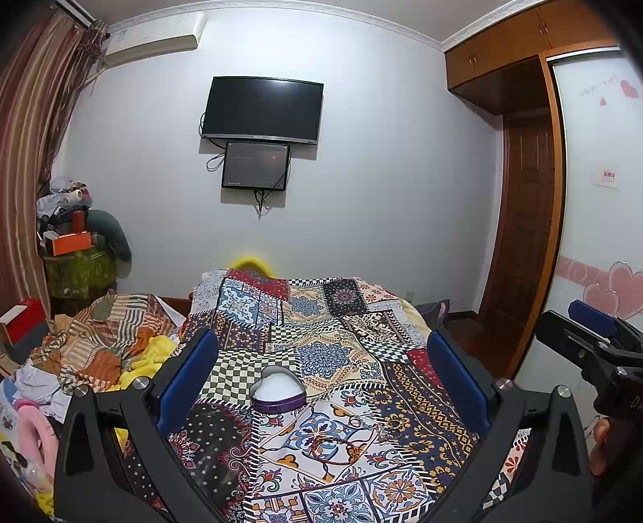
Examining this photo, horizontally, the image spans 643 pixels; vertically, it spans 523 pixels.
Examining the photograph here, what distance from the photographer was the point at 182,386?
0.076 m

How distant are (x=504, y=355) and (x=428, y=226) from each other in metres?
1.239

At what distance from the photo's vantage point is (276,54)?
1.244 meters

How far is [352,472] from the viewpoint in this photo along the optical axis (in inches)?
8.21

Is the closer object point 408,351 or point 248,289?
point 408,351

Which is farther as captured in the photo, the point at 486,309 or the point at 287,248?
the point at 486,309

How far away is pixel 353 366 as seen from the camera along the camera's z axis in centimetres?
47.6

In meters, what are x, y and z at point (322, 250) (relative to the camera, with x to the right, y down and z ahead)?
(0.008, -0.073, 1.666)

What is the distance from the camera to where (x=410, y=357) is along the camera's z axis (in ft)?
1.755

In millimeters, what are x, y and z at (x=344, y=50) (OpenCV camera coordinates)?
(163, -1528, 1315)

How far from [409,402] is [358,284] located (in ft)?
2.193

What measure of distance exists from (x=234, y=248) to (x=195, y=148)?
28.05 inches

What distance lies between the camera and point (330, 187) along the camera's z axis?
156.8cm

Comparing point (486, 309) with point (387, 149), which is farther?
point (486, 309)

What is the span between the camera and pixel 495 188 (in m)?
1.842

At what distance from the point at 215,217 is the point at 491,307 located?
2354 mm

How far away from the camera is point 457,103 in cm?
157.6
